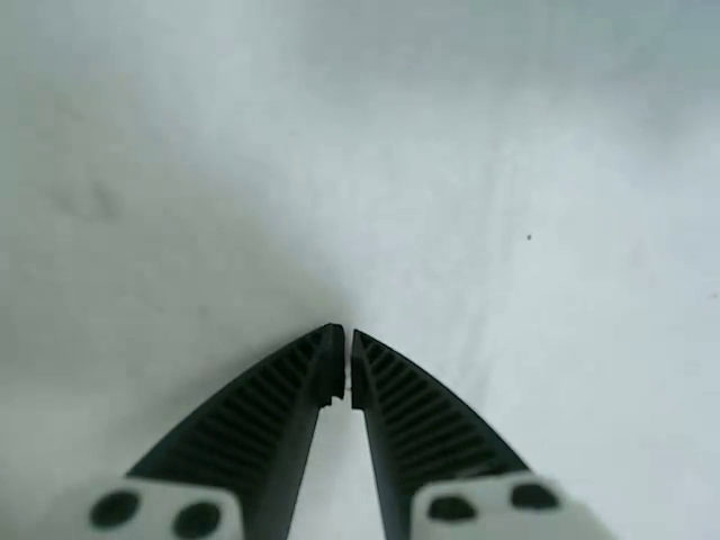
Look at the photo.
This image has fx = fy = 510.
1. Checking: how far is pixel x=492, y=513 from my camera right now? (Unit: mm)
I'd estimate 72 mm.
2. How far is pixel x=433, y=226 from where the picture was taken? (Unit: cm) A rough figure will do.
Looks like 12 cm.
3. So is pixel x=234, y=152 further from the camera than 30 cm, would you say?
no
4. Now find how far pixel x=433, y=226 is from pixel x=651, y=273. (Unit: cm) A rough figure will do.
Somewhere around 6 cm.
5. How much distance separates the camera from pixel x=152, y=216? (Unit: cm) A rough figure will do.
I'd estimate 11 cm.
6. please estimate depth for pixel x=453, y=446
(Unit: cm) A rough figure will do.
I'd estimate 9 cm.
